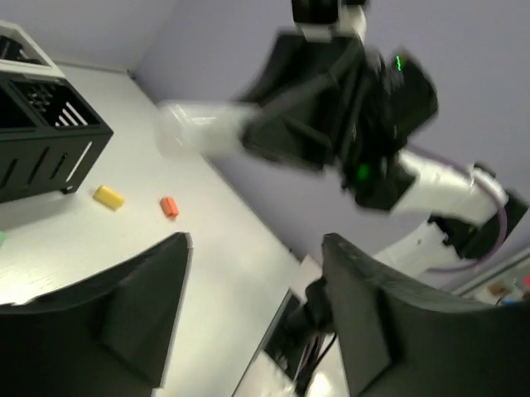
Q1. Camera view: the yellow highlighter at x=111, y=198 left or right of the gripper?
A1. left

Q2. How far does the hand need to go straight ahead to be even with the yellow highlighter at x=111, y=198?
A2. roughly 25.4 centimeters

